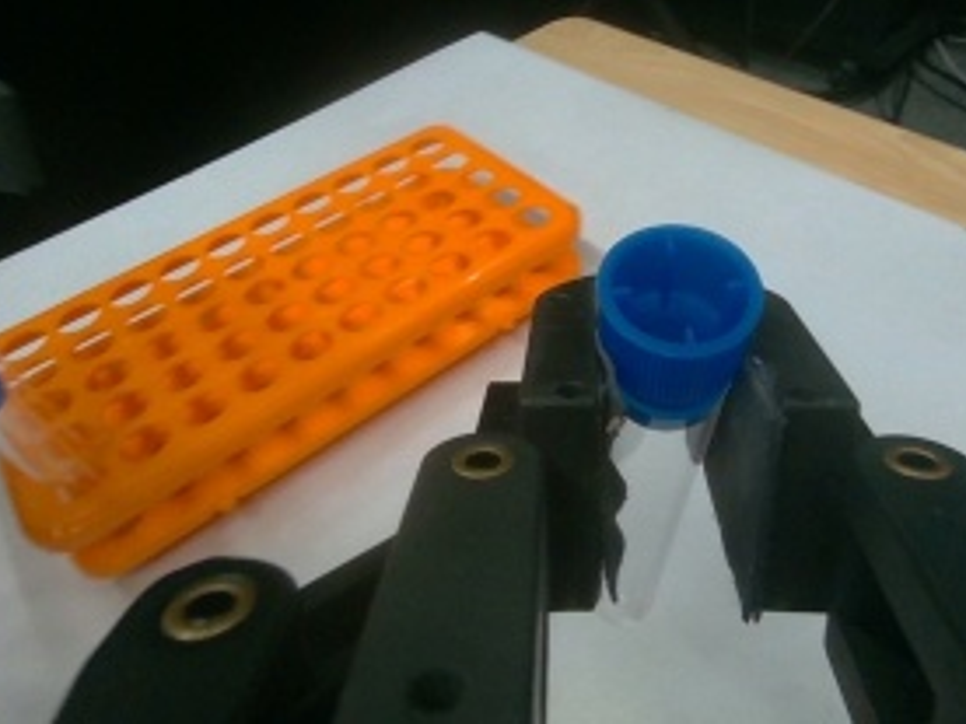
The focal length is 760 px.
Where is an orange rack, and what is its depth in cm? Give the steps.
Position in the image: (274, 358)
Opposite edges: (6, 481), (566, 202)
Size in pixels = √((566 - 6)² + (481 - 202)²) = 626 px
True size ≈ 24.0 cm
Distance = focal length · true size / size in pixels = 760 · 24.0 / 626 = 29.1 cm
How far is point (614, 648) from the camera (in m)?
0.25
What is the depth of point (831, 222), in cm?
40.2
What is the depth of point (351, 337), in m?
0.30
